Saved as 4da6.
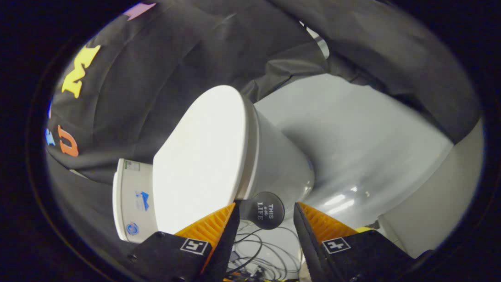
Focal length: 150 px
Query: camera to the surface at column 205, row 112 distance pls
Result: I'd say 11.3 in.
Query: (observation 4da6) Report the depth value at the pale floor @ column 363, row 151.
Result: Somewhere near 15.9 in.
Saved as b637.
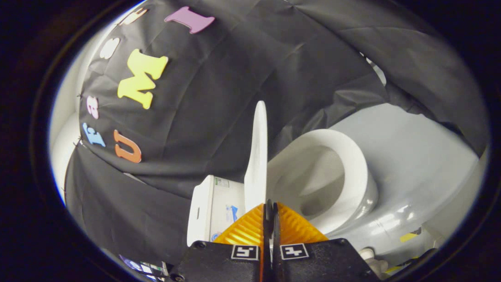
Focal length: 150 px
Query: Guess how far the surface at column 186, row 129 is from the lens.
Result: Estimated at 37.5 in.
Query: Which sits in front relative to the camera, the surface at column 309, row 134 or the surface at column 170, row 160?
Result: I'd say the surface at column 309, row 134.
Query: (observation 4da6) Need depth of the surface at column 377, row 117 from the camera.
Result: Somewhere near 15.7 in.
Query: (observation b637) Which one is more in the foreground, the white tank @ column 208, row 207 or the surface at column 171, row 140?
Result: The white tank @ column 208, row 207 sits closer.
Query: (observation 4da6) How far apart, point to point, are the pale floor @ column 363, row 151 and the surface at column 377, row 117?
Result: Estimated: 6.9 in.
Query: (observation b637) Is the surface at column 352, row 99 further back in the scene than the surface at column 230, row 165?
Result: no
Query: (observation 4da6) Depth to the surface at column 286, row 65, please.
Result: Close to 28.9 in.
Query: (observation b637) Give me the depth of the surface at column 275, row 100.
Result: Close to 37.1 in.
